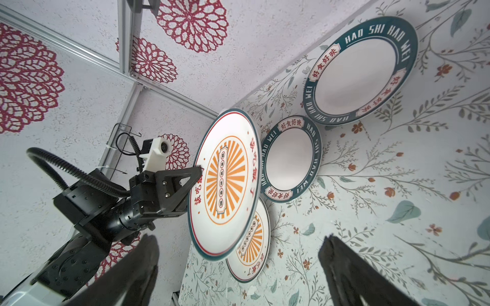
**Which lateral direction in the image, right or left, should the thin-ringed plate seen at (223, 195) be shifted to align with the gripper?**
right

**Move the lettered plate seen at (363, 67), not the camera: which way, horizontally, gets it centred in the image?**
left

**To be placed on the thin-ringed plate seen at (223, 195), does the lettered plate seen at (363, 67) have to go down or up in the frame?**
down

